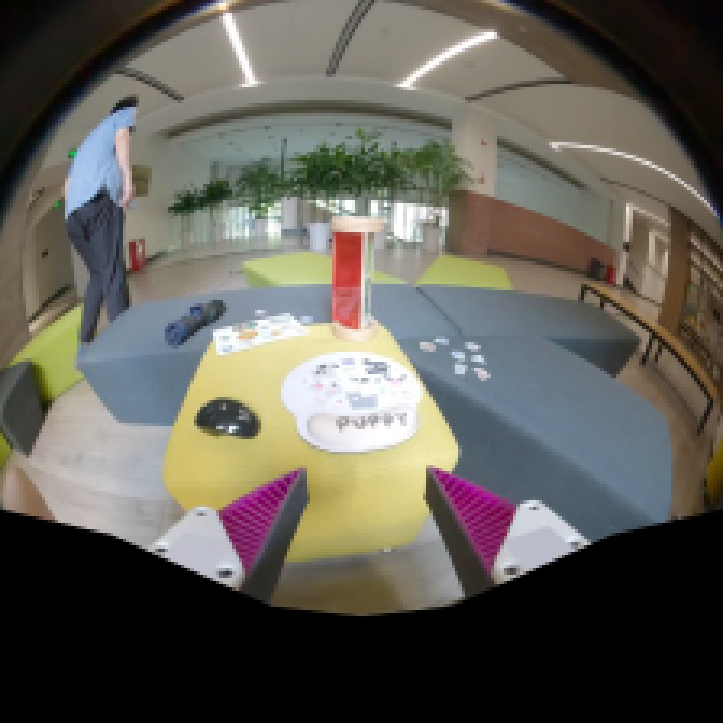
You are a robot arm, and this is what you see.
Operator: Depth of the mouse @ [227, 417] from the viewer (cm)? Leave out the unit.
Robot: 34.6
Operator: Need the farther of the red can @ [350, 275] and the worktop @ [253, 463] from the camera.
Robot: red can
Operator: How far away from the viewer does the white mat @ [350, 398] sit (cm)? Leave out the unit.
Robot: 42.2
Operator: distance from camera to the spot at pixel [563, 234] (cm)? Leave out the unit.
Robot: 451.6
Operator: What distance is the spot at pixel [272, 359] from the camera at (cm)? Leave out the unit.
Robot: 51.3
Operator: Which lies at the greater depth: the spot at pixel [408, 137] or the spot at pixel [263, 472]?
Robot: spot at pixel [408, 137]
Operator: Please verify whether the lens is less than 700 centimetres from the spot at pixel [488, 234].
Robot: yep
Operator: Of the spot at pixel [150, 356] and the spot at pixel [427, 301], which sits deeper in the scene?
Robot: spot at pixel [427, 301]
